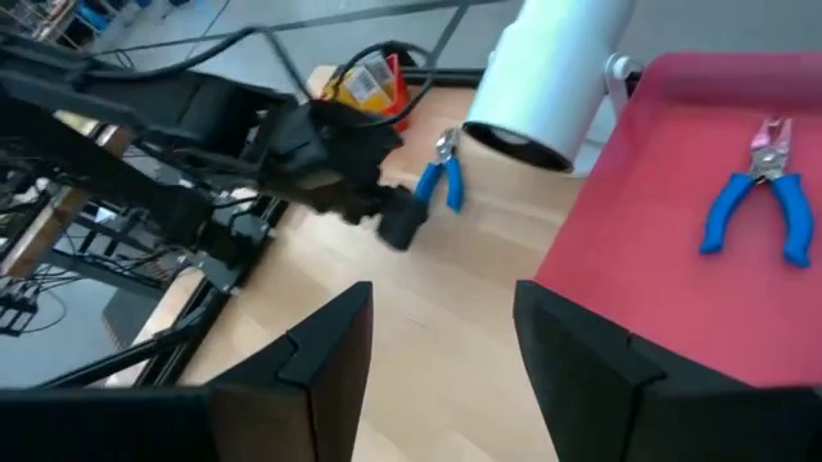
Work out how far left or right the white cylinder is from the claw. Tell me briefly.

Looks like 10 centimetres right.

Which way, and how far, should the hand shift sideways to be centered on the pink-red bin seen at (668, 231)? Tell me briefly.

Estimate: 21 centimetres right.

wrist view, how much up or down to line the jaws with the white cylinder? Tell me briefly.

Go 6 centimetres up.

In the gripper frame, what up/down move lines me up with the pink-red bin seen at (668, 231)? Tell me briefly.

It's 7 centimetres down.

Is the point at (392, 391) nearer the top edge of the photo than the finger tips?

No.

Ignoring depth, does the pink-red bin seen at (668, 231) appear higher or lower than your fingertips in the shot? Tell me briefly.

In the shot, the pink-red bin seen at (668, 231) appears higher than the fingertips.

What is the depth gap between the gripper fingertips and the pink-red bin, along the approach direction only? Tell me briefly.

24 centimetres.

